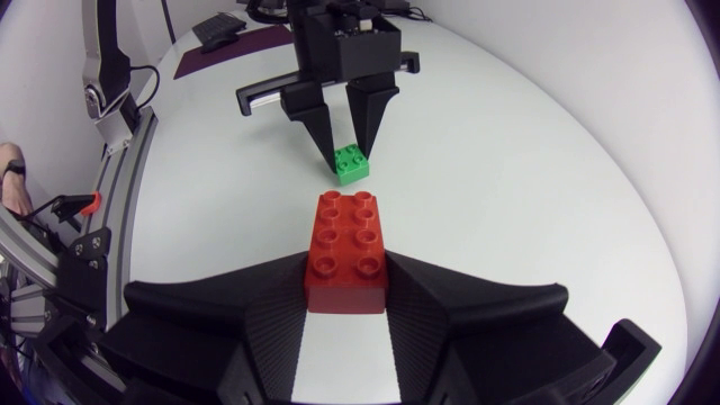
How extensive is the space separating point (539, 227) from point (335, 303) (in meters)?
0.279

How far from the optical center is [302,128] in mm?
347

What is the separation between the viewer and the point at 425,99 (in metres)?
0.404

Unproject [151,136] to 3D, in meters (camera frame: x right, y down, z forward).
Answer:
(-0.346, -0.092, 0.340)

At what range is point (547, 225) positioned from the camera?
0.249 m

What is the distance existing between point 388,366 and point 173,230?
0.261 meters

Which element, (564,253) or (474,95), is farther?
(474,95)

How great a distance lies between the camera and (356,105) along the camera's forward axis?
231 millimetres

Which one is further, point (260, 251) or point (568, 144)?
point (568, 144)

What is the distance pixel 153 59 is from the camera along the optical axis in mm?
1970

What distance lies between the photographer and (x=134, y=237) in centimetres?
22.8

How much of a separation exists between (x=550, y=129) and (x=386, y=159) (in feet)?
1.198

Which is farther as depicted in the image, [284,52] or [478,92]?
[284,52]

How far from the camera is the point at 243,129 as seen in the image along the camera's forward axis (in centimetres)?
34.8

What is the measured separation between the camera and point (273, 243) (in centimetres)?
23.8

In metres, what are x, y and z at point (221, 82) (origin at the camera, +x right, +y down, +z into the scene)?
(-0.270, -0.223, 0.453)

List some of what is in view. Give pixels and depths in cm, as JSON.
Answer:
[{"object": "longer red brick", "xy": [345, 250], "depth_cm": 10.9}, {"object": "green brick", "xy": [351, 165], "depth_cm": 24.4}]

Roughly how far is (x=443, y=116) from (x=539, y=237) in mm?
233
